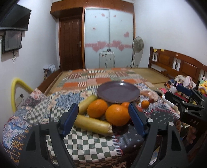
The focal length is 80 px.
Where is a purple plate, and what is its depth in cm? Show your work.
Location: (118, 92)
Edge pixels: (96, 91), (140, 92)
Apparent size = sqrt((140 - 96)^2 + (92 - 91)^2) = 44 px
Actual size: about 19.1 cm
Depth = focal length * actual size / apparent size = 80 * 19.1 / 44 = 34.7 cm
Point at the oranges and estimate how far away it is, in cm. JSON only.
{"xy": [117, 114], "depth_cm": 17.8}
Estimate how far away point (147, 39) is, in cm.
154.5
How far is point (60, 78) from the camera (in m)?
1.048
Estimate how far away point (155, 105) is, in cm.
27.4
